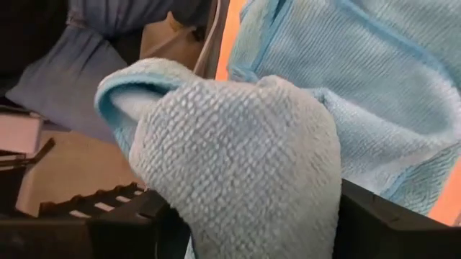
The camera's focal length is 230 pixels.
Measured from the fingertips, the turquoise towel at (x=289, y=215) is 39 millimetres away.
